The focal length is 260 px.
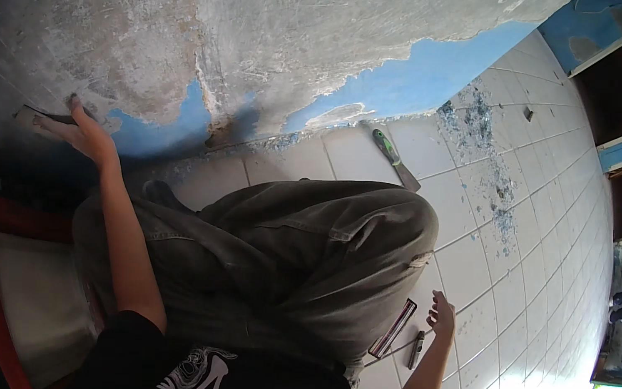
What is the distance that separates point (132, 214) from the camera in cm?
29.3

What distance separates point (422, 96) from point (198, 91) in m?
0.56

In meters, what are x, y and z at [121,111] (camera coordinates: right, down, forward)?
(-0.301, -0.133, 0.310)

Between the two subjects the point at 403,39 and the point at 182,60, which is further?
the point at 403,39

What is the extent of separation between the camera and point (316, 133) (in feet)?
2.14

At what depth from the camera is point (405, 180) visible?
661 millimetres

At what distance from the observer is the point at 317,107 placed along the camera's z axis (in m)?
0.55

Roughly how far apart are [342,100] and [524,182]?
0.85 metres

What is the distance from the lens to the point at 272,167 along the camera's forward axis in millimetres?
605

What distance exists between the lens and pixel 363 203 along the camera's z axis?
373 mm

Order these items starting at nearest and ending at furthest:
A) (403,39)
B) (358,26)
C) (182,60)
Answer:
(182,60), (358,26), (403,39)

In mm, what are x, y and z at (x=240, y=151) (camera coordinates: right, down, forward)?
(-170, -103, 597)

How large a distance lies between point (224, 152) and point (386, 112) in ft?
1.47

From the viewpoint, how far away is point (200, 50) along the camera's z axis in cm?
27.4

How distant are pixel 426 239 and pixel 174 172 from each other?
1.811ft

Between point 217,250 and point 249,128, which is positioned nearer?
point 217,250

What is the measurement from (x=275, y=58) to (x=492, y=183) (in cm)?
80.9

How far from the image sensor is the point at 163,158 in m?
0.52

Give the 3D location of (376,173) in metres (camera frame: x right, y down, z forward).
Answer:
(0.169, -0.053, 0.647)

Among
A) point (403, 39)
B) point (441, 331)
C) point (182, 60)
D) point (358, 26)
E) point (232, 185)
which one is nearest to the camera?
point (182, 60)

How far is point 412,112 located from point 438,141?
12.2 cm

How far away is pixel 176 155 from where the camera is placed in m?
0.54

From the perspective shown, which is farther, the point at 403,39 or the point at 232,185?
the point at 232,185
